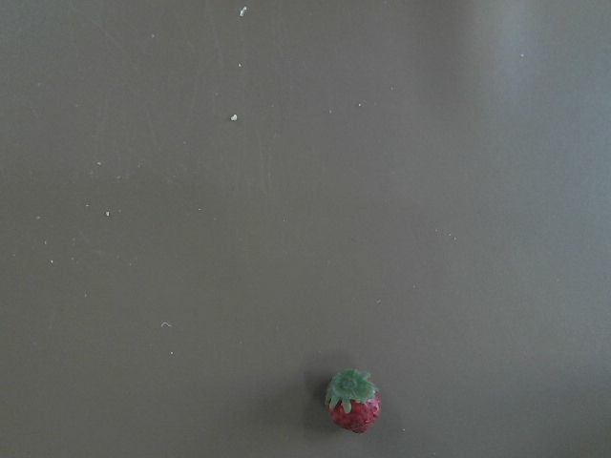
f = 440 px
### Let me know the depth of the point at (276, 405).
26.2 centimeters.

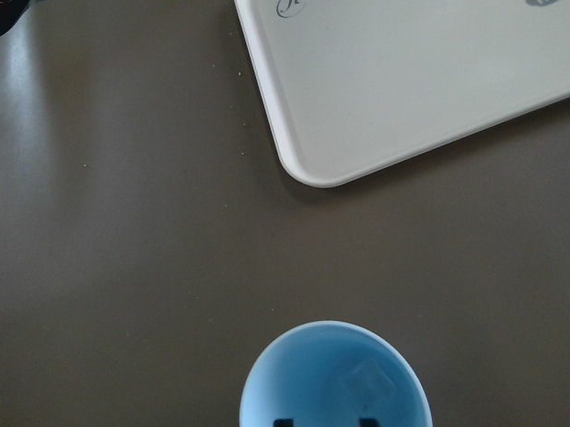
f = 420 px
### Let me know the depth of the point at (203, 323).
28.7 centimeters.

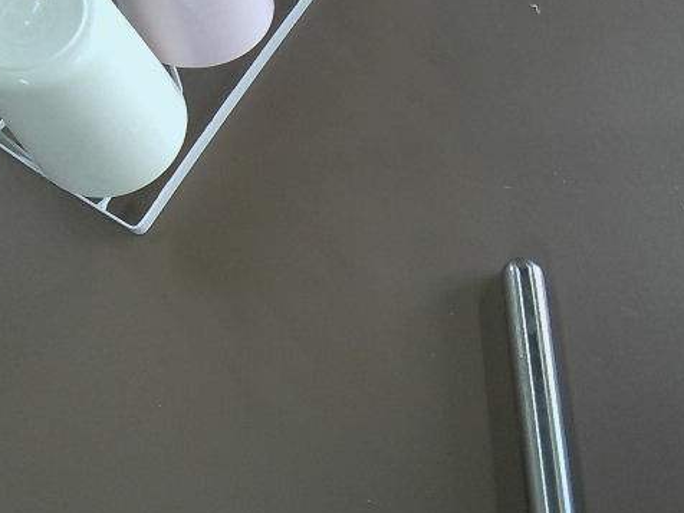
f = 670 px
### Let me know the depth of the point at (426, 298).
39.0 centimeters.

